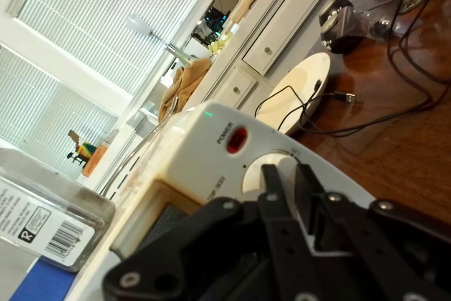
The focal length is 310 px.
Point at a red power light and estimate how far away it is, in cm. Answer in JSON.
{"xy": [237, 140], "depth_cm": 17.4}
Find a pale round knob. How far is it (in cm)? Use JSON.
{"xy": [253, 177], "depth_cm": 17.0}
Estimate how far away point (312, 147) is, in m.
0.463
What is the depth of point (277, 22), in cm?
155.5
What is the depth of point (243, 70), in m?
1.629
